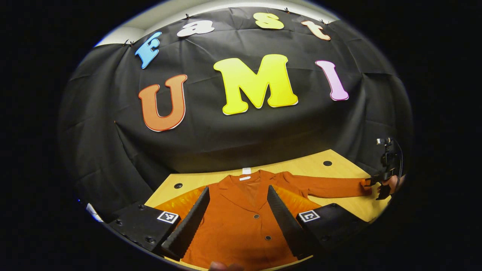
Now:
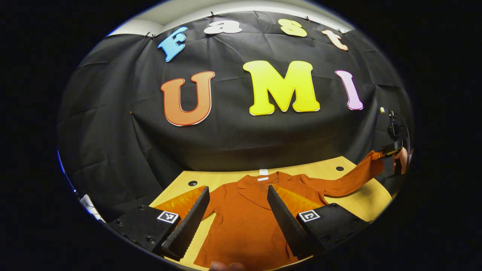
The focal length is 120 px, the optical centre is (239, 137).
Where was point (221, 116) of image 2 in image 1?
[196, 118]
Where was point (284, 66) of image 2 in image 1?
[257, 61]
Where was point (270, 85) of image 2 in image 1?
[242, 82]
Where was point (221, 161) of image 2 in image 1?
[203, 162]
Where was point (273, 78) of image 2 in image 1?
[245, 74]
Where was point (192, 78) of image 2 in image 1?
[166, 83]
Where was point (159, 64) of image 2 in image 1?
[136, 71]
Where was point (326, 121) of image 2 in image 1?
[307, 114]
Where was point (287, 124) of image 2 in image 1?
[264, 120]
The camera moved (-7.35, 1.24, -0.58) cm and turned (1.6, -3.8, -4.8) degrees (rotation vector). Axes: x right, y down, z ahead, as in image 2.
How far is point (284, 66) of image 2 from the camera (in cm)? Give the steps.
Same point in image 1: (257, 61)
Lens distortion: too large to triangulate
Estimated depth ≈ 45.9 cm
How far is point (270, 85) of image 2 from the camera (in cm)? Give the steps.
Same point in image 1: (242, 82)
Lens distortion: too large to triangulate
Estimated depth ≈ 48.9 cm
